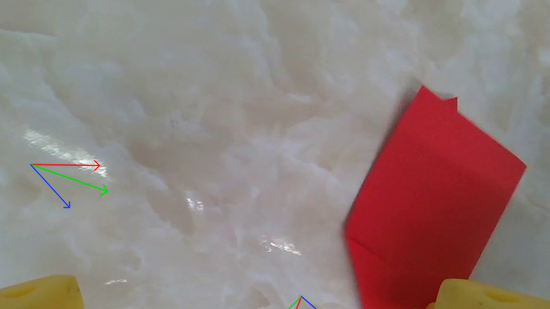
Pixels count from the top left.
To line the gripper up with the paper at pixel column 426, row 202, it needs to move 10.3 cm right.
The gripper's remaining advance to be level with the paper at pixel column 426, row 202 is 11.8 cm.
